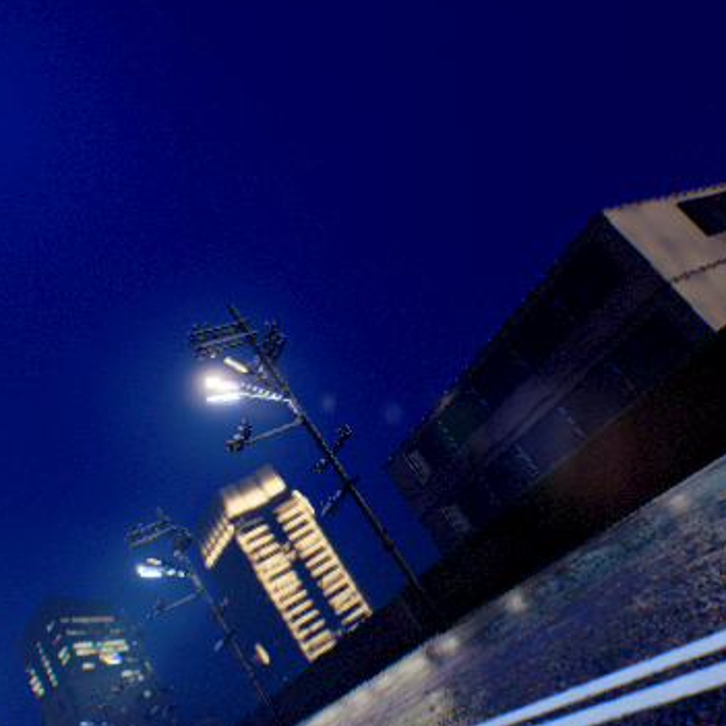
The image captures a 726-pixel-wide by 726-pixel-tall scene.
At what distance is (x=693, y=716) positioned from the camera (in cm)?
149

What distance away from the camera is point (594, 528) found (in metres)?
11.2

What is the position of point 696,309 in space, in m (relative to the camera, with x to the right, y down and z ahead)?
(9.61, -1.45, 19.41)

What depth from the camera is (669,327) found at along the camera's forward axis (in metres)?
20.6

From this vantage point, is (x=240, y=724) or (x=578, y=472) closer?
(x=578, y=472)

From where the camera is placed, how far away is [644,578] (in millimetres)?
3755

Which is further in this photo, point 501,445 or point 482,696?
point 501,445

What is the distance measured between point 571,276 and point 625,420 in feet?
43.5

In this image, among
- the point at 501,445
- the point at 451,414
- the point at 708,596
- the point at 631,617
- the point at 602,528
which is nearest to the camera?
the point at 708,596

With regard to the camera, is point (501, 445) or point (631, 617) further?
point (501, 445)

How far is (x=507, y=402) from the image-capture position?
82.6 feet

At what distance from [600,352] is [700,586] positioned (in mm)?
20173

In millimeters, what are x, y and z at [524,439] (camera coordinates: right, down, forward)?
(6302, 3124, 25855)

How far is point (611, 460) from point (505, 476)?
1682cm

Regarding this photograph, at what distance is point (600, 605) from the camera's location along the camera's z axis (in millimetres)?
3859

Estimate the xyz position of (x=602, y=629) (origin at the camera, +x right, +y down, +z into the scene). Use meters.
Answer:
(1.16, 1.30, 3.12)

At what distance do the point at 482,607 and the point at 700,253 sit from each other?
14.6m

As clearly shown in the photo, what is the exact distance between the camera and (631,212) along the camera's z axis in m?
21.7

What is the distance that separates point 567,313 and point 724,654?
2235 cm

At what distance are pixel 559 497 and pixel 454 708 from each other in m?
8.33

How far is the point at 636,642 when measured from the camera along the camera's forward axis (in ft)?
8.15

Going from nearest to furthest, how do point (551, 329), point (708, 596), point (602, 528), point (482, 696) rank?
point (708, 596), point (482, 696), point (602, 528), point (551, 329)

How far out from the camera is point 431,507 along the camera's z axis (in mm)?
30003
